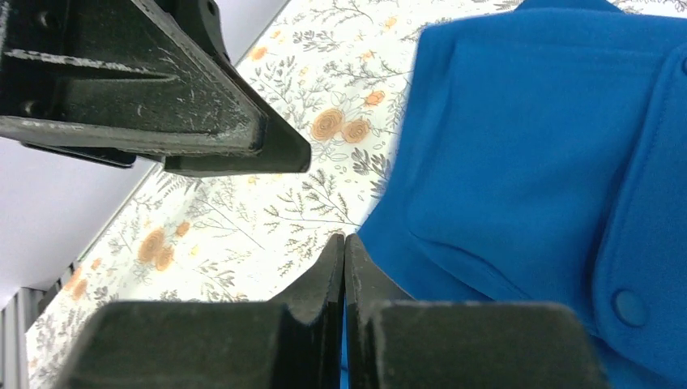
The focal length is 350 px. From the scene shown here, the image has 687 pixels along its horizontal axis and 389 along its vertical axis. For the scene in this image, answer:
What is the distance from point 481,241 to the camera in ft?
0.66

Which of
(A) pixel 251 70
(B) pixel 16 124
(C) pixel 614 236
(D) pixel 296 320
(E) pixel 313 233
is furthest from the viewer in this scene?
(A) pixel 251 70

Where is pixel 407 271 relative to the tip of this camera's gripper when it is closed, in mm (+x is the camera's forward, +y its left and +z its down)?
(82, -41, 30)

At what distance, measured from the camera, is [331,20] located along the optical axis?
0.45 metres

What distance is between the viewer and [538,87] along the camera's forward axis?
20.4 centimetres

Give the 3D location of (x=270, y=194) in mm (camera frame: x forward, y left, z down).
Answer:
(357, 77, -5)

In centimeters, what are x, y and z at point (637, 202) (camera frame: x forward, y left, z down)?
(17.0, -14.3, 0.2)

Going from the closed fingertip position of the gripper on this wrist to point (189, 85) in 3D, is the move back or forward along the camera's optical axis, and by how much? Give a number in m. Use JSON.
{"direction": "back", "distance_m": 0.039}

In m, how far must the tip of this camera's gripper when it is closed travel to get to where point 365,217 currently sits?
0.14

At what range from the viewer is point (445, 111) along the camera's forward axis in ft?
0.77

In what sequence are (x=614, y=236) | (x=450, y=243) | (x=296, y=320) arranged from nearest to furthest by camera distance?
(x=296, y=320) < (x=614, y=236) < (x=450, y=243)

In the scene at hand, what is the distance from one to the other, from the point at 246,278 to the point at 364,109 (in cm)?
19.6

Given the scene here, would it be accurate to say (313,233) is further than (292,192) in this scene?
No

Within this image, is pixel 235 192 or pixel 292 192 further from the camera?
pixel 235 192

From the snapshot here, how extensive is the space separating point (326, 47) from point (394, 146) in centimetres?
19.7

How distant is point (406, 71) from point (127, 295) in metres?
0.40

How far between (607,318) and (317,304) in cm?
14.4

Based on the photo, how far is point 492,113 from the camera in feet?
0.72

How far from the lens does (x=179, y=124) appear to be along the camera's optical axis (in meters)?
0.11

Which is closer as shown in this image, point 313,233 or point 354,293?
point 354,293

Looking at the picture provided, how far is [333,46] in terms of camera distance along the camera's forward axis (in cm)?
41.8

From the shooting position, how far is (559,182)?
0.20m

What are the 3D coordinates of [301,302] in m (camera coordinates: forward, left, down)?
(0.077, 0.010, 0.023)

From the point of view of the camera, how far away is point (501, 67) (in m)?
0.21

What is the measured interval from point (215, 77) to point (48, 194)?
582mm

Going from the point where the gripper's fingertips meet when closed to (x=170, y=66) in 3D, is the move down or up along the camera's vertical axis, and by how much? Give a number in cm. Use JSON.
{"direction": "up", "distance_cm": 6.1}

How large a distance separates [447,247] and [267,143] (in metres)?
0.13
